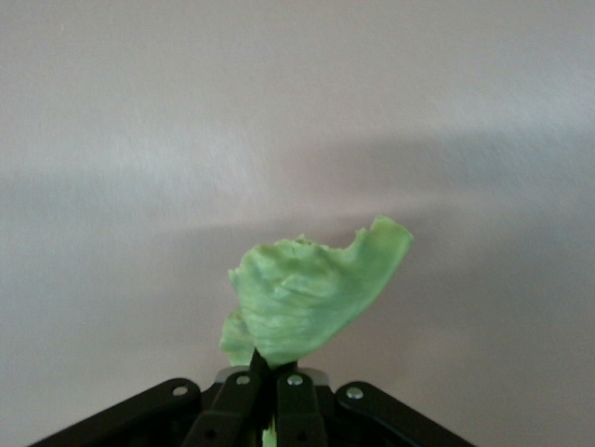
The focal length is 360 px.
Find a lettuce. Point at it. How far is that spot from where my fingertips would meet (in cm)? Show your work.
Where the fingertips would meet: at (277, 363), depth ≈ 16.4 cm
Lettuce: at (310, 293), depth ≈ 12.9 cm
Ahead = object depth - fingertip depth = 12.9 - 16.4 = -3.5 cm
Right of the fingertips ≈ 1.4 cm
Down from the fingertips ≈ -3.9 cm
Total distance = sqrt(ahead^2 + right^2 + down^2) = sqrt((-3.5)^2 + 1.4^2 + (-3.9)^2) = 5.4 cm
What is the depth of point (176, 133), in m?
0.211
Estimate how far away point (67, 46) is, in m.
0.207
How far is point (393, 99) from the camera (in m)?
0.202
